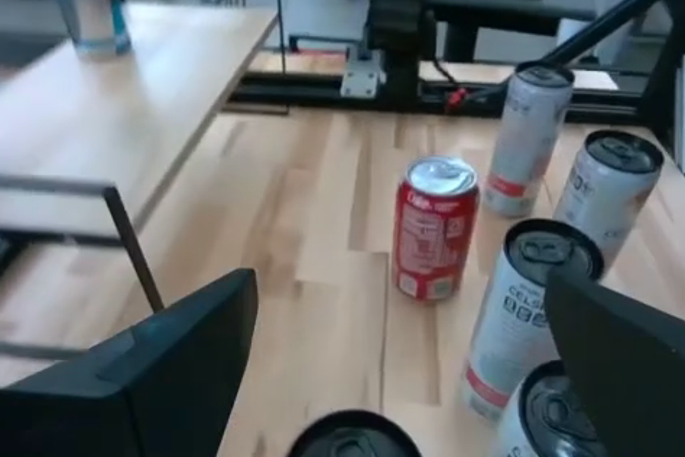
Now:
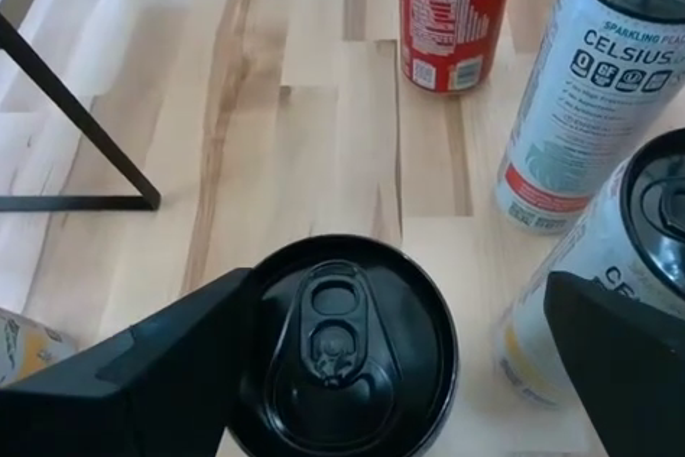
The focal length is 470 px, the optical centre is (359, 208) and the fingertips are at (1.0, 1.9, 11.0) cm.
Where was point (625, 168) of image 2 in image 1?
[523, 382]
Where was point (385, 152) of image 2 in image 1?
[373, 342]
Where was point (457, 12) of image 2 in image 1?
[434, 246]
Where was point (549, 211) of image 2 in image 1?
[495, 406]
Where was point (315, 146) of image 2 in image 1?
[318, 333]
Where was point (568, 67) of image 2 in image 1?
[502, 305]
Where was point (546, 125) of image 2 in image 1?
[491, 342]
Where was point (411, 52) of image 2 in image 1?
[399, 269]
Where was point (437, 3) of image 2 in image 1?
[420, 240]
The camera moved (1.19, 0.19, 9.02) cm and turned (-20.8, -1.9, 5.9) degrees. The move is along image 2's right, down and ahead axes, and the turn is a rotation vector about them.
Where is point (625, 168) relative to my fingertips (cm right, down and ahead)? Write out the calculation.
Match in image 1: (523, 382)
Lens distortion: small
Corrected for the turn = (523, 382) rotated by (20.8, 1.9, -5.9) degrees = (539, 188)
Parallax in x = 539 - 625 = -86 px
Pixels from centre = 539 - 359 = 180 px
Depth = (focal length * move right - pixels from centre * move ahead) / parallax = (470 * 1.19 - 180 * 9.02) / (-86) = (559.3 - 1623.6) / (-86) = -1064.3 / (-86) = 12.4 cm
Right of the camera = (x - centre x) * depth / focal length = (625 - 359) * 12.4 / 470 = 7.0 cm
Down from the camera = (y - centre y) * depth / focal length = (168 - 208) * 12.4 / 470 = -1.1 cm
From the fingertips = (right, down, depth) - fingertips = (7.0, -1.1, 12.4) - (1.0, 1.9, 11.0) = (6.0, -3.0, 1.4) cm
Would closing now pinch that exact spot? no
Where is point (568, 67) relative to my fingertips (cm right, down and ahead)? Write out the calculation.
Match in image 1: (502, 305)
Lens distortion: small
Corrected for the turn = (502, 305) rotated by (20.8, 1.9, -5.9) degrees = (519, 117)
Parallax in y = 117 - 67 = 50 px
Pixels from centre = 117 - 208 = -91 px
Depth = (focal length * move down - pixels from centre * move ahead) / parallax = (470 * 0.19 - (-91) * 9.02) / 50 = (89.3 - (-820.82)) / 50 = 910.12 / 50 = 18.2 cm
Right of the camera = (x - centre x) * depth / focal length = (568 - 359) * 18.2 / 470 = 8.1 cm
Down from the camera = (y - centre y) * depth / focal length = (67 - 208) * 18.2 / 470 = -5.5 cm
From the fingertips = (right, down, depth) - fingertips = (8.1, -5.5, 18.2) - (1.0, 1.9, 11.0) = (7.1, -7.4, 7.2) cm
Would closing now pinch that exact spot? no
